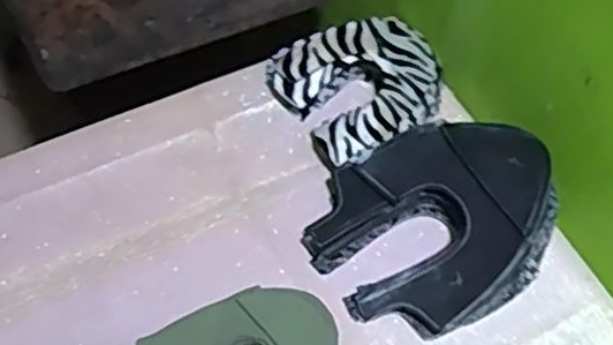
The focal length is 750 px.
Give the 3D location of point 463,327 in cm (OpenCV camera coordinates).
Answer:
(15.7, 15.5, 75.1)

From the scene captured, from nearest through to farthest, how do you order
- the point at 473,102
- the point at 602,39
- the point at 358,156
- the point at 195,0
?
the point at 602,39
the point at 358,156
the point at 473,102
the point at 195,0

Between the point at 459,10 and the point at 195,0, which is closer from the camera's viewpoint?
the point at 459,10

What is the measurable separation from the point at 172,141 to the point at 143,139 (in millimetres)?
32

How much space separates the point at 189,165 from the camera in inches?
32.38

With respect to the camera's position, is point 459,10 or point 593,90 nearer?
point 593,90

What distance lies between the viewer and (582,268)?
2.604ft

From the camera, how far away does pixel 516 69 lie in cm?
79.4

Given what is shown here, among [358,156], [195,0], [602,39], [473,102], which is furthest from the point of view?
[195,0]

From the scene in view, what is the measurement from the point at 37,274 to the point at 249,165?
0.829 ft

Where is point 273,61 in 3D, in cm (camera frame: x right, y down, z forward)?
(-3.9, -12.7, 86.7)

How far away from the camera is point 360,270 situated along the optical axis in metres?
0.783

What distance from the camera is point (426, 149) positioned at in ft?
2.530

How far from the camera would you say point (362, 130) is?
80.2 centimetres

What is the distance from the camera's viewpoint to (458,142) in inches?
30.05

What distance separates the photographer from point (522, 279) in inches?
30.19

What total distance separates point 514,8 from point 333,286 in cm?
32.9

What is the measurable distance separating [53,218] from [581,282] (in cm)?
55.4

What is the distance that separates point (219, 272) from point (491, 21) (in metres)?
0.387

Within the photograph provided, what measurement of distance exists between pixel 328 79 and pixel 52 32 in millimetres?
365

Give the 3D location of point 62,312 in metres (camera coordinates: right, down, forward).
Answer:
(-0.241, 0.138, 0.720)

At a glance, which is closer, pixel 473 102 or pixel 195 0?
pixel 473 102

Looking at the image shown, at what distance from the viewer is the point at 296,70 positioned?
2.730ft
